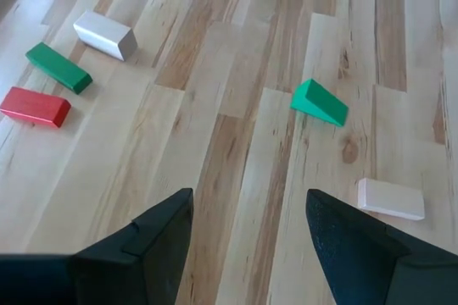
Q1. Hey, can you tell me if the plain wood block located at (x=386, y=198) is wider than 10 mm? Answer in JSON.
A1. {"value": true}

Q2. in the photo, does the plain wood block located at (x=386, y=198) have to go down or up to get to the red block located at (x=39, y=108)? Answer in JSON.
A2. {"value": "up"}

Q3. Across the image, toward the plain wood block located at (x=386, y=198), which way does the green block located at (x=64, y=71) need to go? Left or right? Answer in JSON.
A3. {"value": "right"}

Q4. Vertically in the frame, which direction is the plain wood block located at (x=386, y=198) from the green block located at (x=64, y=71): down or up? Answer in JSON.
A4. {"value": "down"}

Q5. The red block located at (x=39, y=108): which way does the plain wood block located at (x=386, y=198) have to move to get there, right or left? Answer in JSON.
A5. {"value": "left"}

Q6. Does the red block located at (x=39, y=108) have a width larger than 10 mm? Answer in JSON.
A6. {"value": true}

